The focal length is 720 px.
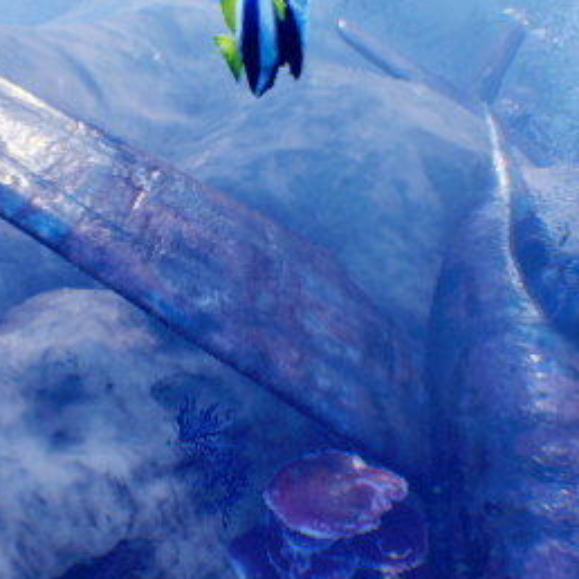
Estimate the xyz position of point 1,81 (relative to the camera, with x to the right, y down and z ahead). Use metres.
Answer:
(-2.75, -1.98, 6.40)

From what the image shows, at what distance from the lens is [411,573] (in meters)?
5.84

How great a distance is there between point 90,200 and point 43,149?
667 millimetres

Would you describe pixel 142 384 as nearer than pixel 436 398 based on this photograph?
Yes

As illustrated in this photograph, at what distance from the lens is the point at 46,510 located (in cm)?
539

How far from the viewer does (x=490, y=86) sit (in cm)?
1179

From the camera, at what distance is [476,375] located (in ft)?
22.1

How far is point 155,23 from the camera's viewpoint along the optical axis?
12054 millimetres

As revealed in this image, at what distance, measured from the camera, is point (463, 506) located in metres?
5.91

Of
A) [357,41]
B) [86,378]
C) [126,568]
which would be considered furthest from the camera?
[357,41]

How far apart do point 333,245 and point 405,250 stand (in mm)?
853

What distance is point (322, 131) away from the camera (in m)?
9.23

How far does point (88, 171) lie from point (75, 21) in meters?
14.5

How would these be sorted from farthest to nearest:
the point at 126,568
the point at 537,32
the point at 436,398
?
the point at 537,32 > the point at 436,398 > the point at 126,568

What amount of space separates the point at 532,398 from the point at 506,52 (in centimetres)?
752

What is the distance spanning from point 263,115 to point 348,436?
5.07 metres

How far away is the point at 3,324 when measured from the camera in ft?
23.1

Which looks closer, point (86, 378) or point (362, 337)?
point (86, 378)

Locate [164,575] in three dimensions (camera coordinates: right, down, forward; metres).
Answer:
(-1.04, 2.28, 5.94)

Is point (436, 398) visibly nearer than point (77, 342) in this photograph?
No

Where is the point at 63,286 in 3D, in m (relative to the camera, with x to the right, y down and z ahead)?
(-2.48, -0.05, 7.59)

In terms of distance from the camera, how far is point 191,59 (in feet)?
39.0

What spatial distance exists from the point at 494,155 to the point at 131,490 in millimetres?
6718
